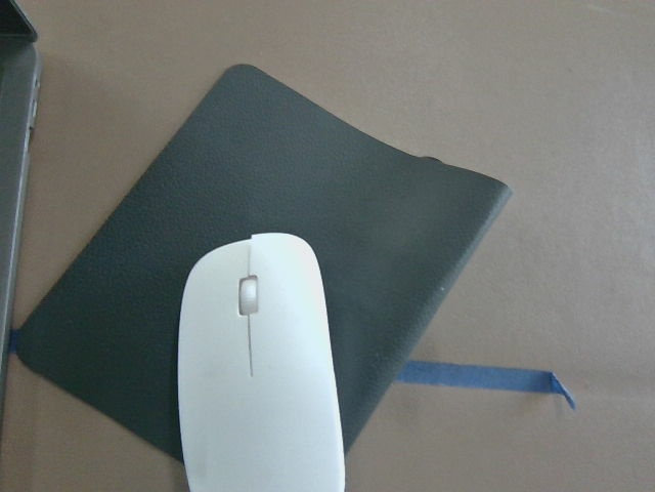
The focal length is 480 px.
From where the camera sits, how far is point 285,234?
0.679ft

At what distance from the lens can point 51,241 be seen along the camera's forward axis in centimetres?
20.5

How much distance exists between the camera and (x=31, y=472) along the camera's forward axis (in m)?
0.185

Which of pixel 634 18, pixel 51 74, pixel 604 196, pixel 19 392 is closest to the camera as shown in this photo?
pixel 19 392

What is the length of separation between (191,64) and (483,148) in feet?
0.492

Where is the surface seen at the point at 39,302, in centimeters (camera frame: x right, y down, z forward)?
(-12.1, 2.3, 19.9)

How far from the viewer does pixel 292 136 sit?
0.754 ft

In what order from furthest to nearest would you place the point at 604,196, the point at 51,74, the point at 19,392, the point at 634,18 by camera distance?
the point at 634,18, the point at 604,196, the point at 51,74, the point at 19,392

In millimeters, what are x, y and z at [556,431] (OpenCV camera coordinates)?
(102, 81, 212)

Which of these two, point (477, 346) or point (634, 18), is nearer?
point (477, 346)

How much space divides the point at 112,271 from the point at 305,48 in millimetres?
142

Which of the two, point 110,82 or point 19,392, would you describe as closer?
point 19,392

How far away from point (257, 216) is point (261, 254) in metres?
0.029

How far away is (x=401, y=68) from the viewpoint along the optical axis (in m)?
0.245

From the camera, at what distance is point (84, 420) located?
19.1cm

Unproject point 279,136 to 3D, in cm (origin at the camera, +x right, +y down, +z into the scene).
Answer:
(-2.3, -5.4, 22.9)

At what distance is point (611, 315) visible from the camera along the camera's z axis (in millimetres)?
229

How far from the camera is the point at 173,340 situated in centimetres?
20.2

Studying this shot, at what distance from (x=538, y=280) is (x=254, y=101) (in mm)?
162

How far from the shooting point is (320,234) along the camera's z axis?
22.0 centimetres

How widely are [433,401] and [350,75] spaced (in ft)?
0.529

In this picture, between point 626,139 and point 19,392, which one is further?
point 626,139

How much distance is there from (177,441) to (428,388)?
108mm
